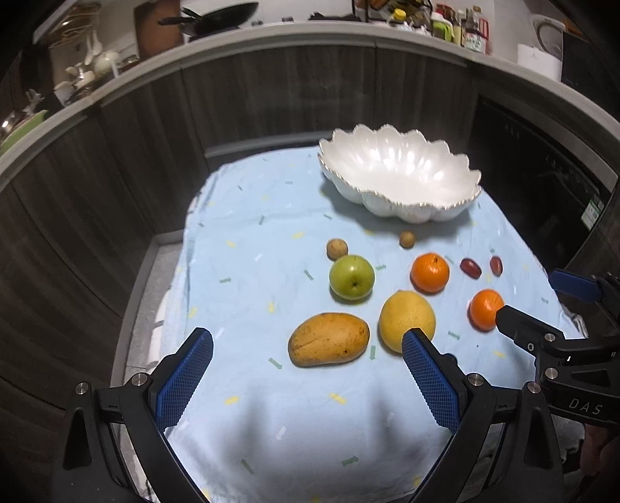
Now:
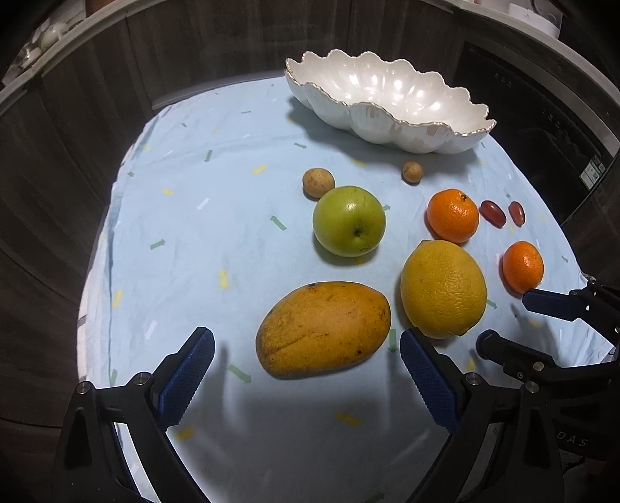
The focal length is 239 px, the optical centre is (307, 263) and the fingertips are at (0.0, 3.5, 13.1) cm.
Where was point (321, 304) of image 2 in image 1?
[326, 323]
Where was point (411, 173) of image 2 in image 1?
[405, 241]
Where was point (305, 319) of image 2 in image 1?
[317, 330]
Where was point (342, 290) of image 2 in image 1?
[339, 316]
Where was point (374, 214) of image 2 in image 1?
[365, 273]
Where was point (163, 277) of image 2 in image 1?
[229, 303]
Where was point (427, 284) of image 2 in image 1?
[390, 316]
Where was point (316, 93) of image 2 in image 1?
[338, 180]
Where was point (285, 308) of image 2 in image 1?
[307, 324]
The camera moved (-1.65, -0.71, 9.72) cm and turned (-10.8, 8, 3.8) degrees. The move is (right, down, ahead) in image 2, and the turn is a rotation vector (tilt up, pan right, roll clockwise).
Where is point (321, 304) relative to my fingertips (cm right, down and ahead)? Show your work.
In image 1: (326, 323)
Lens distortion: too large to triangulate
Depth by eye ≈ 11.7 cm
Right of the camera = (x - centre x) * depth / focal length = (321 - 307) * 11.7 / 239 = 0.7 cm
Down from the camera = (y - centre y) * depth / focal length = (304 - 263) * 11.7 / 239 = 2.0 cm
Offset = (right, down, depth) - fingertips = (0.7, 2.0, 11.7) - (0.0, 3.5, 13.1) = (0.7, -1.5, -1.4) cm
Between the fingers? maybe
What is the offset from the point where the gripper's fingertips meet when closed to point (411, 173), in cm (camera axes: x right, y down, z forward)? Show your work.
In image 1: (405, 241)
Lens distortion: too large to triangulate
Depth by eye ≈ 20.2 cm
Right of the camera ≈ 10.0 cm
Down from the camera ≈ -8.6 cm
Offset = (right, down, depth) - fingertips = (10.0, -8.6, 20.2) - (0.0, 3.5, 13.1) = (10.0, -12.1, 7.1) cm
Between the fingers? no
